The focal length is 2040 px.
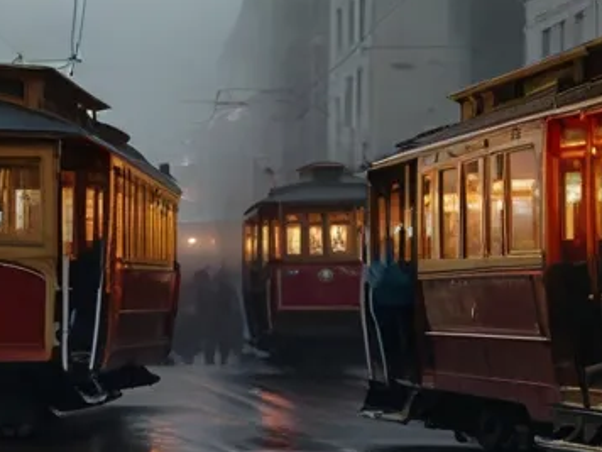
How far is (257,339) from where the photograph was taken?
39.5 metres

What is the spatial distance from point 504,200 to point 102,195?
5.78 meters

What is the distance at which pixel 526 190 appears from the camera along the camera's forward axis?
16.0 meters

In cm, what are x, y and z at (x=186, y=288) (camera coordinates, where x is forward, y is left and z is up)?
(4774, 266, -146)

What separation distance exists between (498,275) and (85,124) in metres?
7.37

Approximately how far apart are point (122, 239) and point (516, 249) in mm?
7104

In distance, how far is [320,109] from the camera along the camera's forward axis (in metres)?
78.5

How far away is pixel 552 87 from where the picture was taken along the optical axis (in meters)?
16.8

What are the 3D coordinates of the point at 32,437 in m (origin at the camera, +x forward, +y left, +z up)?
(20.35, 2.66, -2.10)

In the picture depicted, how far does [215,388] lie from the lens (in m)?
32.6

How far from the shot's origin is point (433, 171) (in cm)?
1887

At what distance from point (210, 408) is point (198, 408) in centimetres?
16

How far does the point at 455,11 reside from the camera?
64.4 metres

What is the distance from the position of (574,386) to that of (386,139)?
164ft

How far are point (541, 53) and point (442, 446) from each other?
99.2 ft

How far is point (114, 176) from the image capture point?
21712mm

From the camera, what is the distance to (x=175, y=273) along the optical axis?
99.3 ft

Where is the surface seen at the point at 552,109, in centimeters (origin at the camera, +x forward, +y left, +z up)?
(1548, -191, 89)
